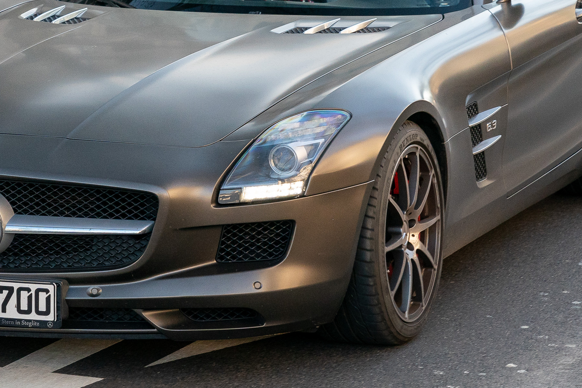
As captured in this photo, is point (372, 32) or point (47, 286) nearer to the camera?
point (47, 286)

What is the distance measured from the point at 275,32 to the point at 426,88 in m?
0.58

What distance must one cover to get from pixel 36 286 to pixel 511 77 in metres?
2.04

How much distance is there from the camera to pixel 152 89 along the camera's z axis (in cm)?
493

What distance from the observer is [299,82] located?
196 inches

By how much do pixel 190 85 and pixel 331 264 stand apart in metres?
0.69

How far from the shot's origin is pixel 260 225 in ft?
15.3

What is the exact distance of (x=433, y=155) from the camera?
5216mm

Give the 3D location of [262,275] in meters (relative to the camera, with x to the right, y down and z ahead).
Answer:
(-0.08, 0.23, 4.69)

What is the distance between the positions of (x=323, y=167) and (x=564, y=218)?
2393 mm

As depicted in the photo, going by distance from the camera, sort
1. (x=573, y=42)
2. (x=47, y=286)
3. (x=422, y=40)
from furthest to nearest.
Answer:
(x=573, y=42), (x=422, y=40), (x=47, y=286)

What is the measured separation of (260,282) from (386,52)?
100 centimetres

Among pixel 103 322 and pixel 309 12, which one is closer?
pixel 103 322

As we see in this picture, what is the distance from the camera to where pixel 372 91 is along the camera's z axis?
4.99 m

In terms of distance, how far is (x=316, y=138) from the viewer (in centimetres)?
477

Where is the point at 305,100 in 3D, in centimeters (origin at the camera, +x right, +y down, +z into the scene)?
(4, -27, 487)

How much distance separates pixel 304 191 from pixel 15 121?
0.86 m

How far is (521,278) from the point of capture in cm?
601

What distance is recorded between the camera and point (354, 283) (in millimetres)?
4926

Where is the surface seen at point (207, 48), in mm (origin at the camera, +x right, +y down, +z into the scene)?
(-267, -464, 5281)

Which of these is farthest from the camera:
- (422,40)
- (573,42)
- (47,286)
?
(573,42)

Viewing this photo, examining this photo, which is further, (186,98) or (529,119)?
(529,119)

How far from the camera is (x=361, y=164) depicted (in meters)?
4.80
